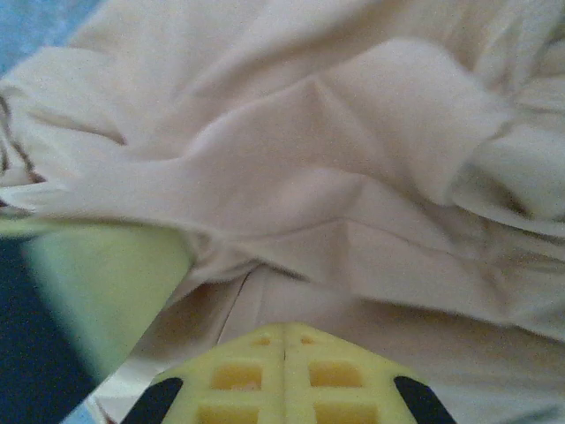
The spot at (185, 221) — depth? A rough figure will do.
=> About 4 inches.
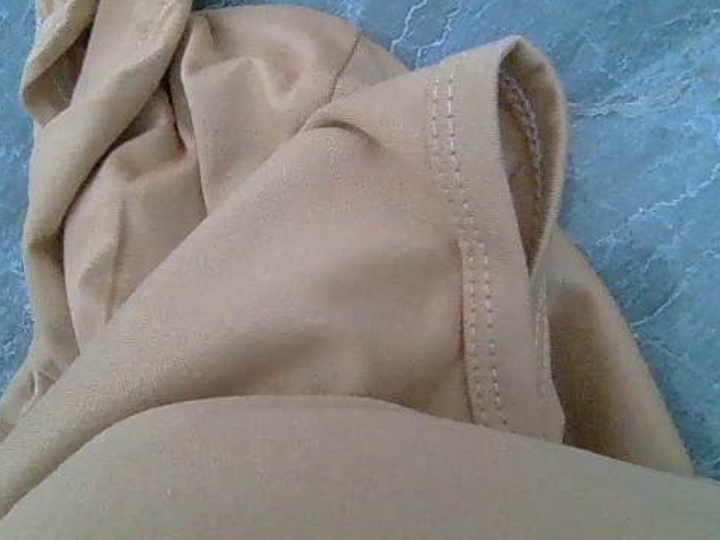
The spot at (189, 159) — depth? A rough figure will do.
=> About 6 inches.
